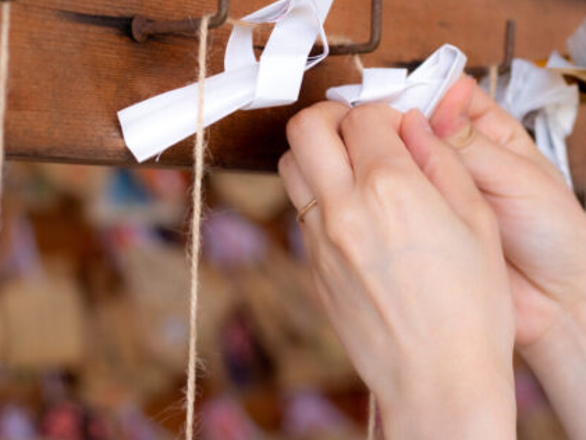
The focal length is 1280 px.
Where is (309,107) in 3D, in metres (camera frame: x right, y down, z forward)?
(0.01, -0.05, 0.58)

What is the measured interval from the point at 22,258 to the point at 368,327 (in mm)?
1228

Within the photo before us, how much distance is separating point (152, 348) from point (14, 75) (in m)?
1.28

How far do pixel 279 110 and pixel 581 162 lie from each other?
0.25 metres

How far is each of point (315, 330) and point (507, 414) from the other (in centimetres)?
155

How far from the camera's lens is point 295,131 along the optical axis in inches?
22.0

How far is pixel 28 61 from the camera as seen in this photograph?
1.72 ft

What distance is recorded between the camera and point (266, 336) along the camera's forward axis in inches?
80.0

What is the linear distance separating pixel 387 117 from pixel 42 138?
0.15 metres

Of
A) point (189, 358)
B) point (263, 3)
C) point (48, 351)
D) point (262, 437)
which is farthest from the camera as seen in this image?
point (262, 437)

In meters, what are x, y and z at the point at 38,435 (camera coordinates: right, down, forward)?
(-0.34, 0.29, 1.75)

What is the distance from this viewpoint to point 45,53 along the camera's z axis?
0.53m

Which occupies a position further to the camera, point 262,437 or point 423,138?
point 262,437

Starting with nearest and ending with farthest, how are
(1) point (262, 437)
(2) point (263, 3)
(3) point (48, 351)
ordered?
(2) point (263, 3) < (3) point (48, 351) < (1) point (262, 437)

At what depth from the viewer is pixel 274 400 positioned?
2.09 meters

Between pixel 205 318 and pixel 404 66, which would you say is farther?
pixel 205 318

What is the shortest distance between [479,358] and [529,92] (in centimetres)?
21

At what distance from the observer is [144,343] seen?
1777mm

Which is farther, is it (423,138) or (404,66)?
(404,66)

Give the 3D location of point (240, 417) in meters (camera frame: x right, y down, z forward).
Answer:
(-0.08, 0.30, 2.01)

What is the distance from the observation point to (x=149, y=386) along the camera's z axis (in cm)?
184

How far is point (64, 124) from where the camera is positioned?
1.76 ft

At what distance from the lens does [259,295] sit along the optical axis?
2.00m
